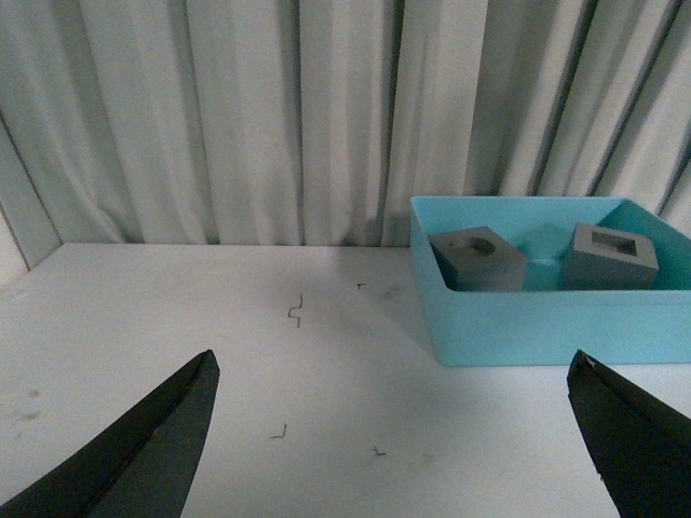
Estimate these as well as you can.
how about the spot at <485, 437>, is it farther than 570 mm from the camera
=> No.
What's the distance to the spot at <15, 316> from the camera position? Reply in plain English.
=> The spot at <15, 316> appears at a camera distance of 527 mm.
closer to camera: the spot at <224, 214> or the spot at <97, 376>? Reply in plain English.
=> Comparing the spot at <224, 214> with the spot at <97, 376>, the nearer to the camera is the spot at <97, 376>.
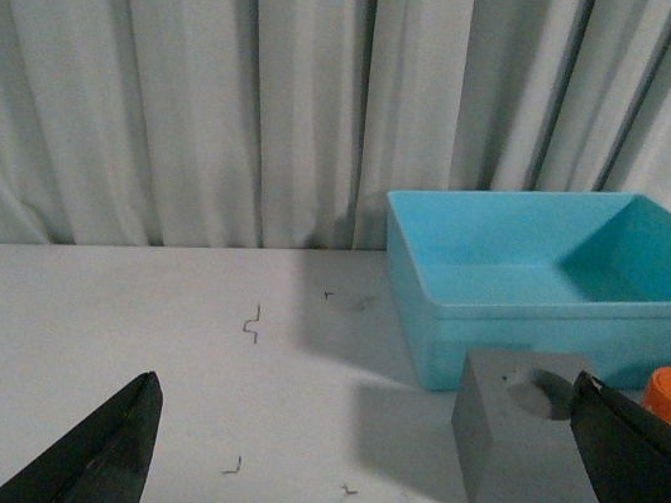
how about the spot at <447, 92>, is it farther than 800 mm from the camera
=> No.
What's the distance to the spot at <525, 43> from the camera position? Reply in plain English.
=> The spot at <525, 43> appears at a camera distance of 567 mm.
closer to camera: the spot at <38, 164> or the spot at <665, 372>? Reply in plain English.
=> Comparing the spot at <38, 164> with the spot at <665, 372>, the nearer to the camera is the spot at <665, 372>.
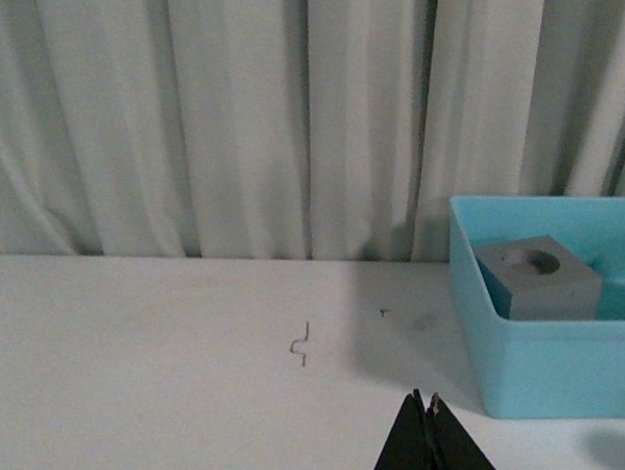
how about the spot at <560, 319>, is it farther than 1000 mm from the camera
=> No.
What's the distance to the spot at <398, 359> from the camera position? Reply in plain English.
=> The spot at <398, 359> appears at a camera distance of 518 mm.
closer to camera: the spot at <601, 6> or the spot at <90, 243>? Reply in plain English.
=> Comparing the spot at <601, 6> with the spot at <90, 243>, the nearer to the camera is the spot at <601, 6>.
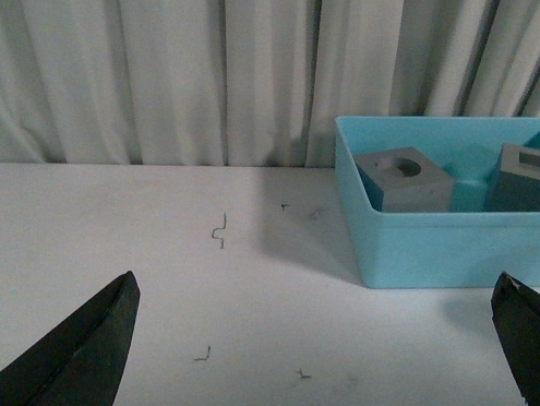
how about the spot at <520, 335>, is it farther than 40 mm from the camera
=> Yes.
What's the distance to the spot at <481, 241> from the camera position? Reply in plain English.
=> The spot at <481, 241> appears at a camera distance of 423 mm.
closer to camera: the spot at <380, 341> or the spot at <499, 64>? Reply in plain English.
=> Comparing the spot at <380, 341> with the spot at <499, 64>, the nearer to the camera is the spot at <380, 341>.
